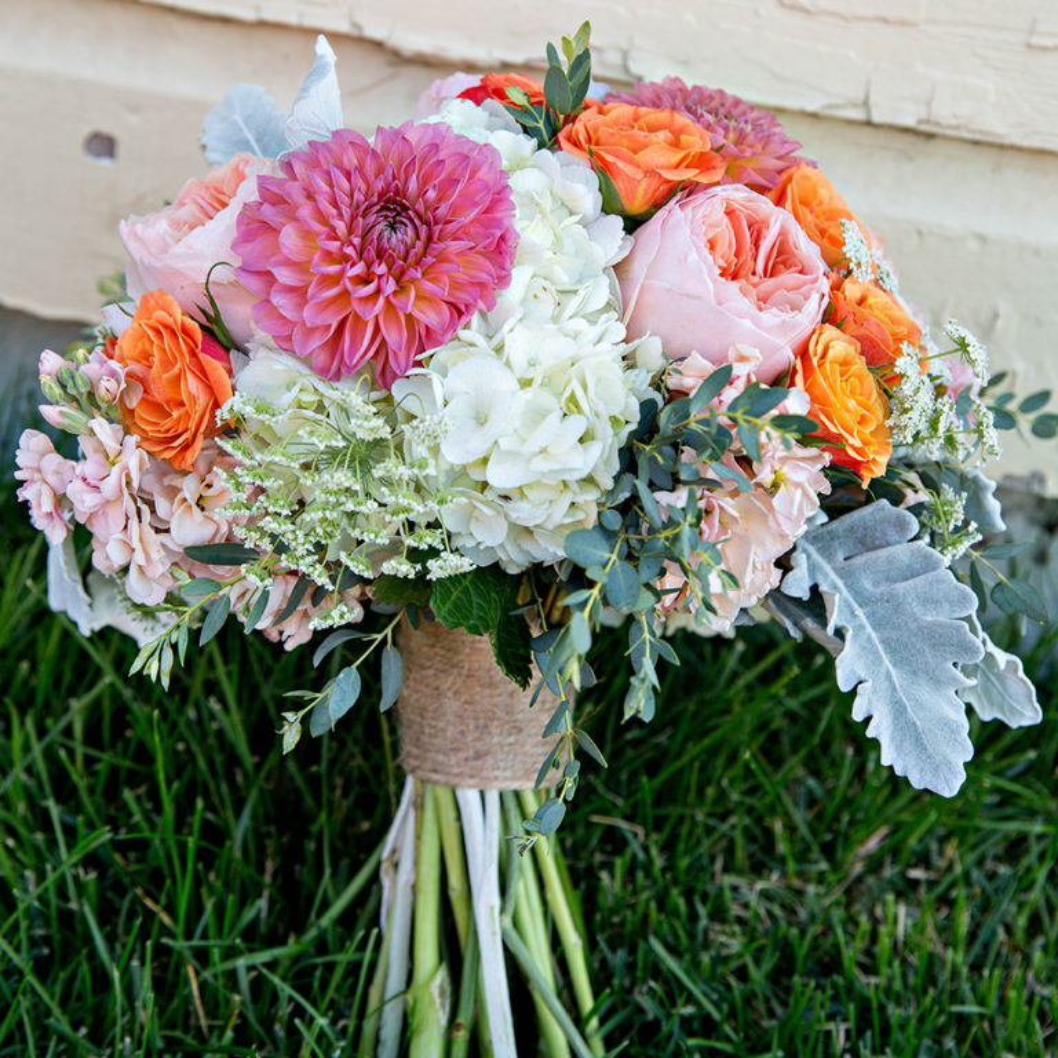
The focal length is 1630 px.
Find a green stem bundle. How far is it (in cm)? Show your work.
Pixel: (477, 937)
Edges: (449, 788), (499, 1055)
Span in pixels = √((499 − 449)² + (1055 − 788)²) = 272 px
True span ≈ 11.0 cm
Depth = focal length × true span ÷ span in pixels = 1630 × 11.0 ÷ 272 = 65.9 cm
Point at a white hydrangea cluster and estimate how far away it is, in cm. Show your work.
Pixel: (533, 368)
Edges: (513, 571), (554, 157)
Span in pixels = √((554 − 513)² + (571 − 157)²) = 416 px
True span ≈ 13.4 cm
Depth = focal length × true span ÷ span in pixels = 1630 × 13.4 ÷ 416 = 52.5 cm
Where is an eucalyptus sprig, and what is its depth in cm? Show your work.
Pixel: (555, 90)
Edges: (529, 134), (590, 24)
Span in pixels = √((590 − 529)² + (134 − 24)²) = 126 px
True span ≈ 4.5 cm
Depth = focal length × true span ÷ span in pixels = 1630 × 4.5 ÷ 126 = 58.2 cm
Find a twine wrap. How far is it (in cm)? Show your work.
Pixel: (466, 714)
Edges: (401, 624), (524, 788)
Span in pixels = √((524 − 401)² + (788 − 624)²) = 205 px
True span ≈ 8.0 cm
Depth = focal length × true span ÷ span in pixels = 1630 × 8.0 ÷ 205 = 63.6 cm
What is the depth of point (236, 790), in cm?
80.4
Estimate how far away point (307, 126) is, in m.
0.57
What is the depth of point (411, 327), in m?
0.53
